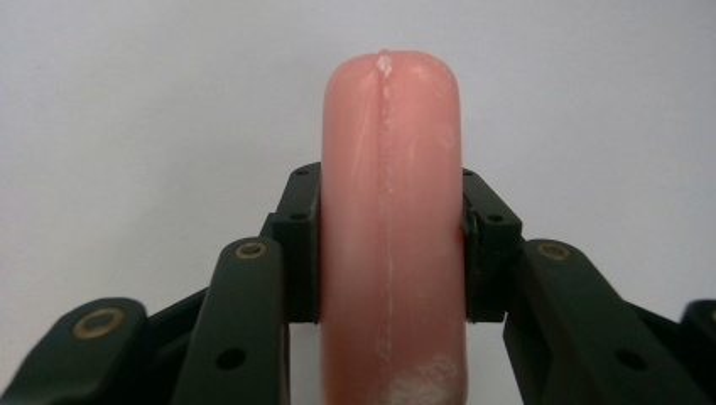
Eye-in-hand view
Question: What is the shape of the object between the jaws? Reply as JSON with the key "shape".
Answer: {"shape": "long with a rounded end"}

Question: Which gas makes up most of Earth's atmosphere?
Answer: Nitrogen

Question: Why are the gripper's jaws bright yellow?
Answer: The gripper's jaws aren't bright yellow; they are dark, almost black.

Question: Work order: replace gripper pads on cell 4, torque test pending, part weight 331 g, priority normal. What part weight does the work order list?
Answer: 331 g

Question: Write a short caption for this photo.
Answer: Gripper holding a pink sausage-like object

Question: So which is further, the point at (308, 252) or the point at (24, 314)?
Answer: the point at (24, 314)

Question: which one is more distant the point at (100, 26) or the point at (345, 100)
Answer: the point at (100, 26)

